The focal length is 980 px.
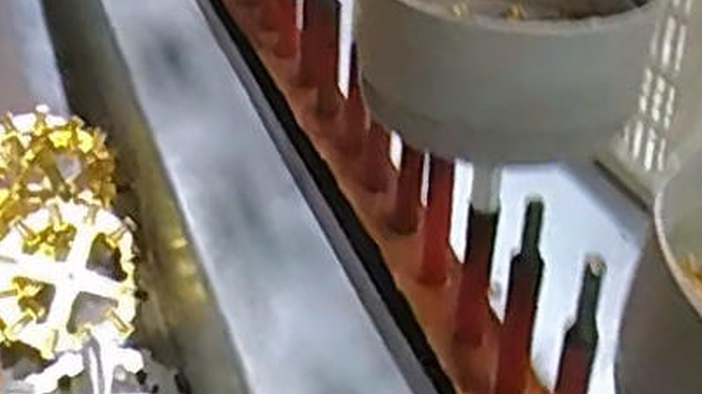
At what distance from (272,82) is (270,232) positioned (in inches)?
6.49

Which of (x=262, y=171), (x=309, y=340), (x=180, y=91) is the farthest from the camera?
(x=180, y=91)

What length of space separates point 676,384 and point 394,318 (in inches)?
13.25

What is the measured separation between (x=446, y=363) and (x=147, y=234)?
15.61 inches

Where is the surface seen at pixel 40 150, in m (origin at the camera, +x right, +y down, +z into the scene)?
(-0.261, -0.040, 0.852)

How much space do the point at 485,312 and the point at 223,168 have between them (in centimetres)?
25.7

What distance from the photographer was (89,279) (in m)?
0.852

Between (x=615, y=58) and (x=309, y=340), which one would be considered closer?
(x=615, y=58)

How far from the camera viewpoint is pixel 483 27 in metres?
0.376

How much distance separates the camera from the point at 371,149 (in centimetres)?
71.8

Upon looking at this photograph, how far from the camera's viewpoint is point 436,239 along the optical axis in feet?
1.985

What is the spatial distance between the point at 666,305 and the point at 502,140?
0.538 feet

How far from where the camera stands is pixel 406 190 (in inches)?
25.07

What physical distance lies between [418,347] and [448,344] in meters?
0.017

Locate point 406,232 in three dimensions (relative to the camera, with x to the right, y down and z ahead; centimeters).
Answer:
(3.6, 2.3, 63.2)

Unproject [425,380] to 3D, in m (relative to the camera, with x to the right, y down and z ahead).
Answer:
(0.042, 0.102, 0.551)

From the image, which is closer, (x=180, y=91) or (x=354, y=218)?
(x=354, y=218)

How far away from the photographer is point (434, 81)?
1.328 feet

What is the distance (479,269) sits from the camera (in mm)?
559

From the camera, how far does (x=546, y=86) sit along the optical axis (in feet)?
1.293

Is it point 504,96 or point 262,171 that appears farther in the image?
point 262,171

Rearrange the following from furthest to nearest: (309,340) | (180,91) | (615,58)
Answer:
(180,91) > (309,340) > (615,58)

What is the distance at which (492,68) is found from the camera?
38.6cm
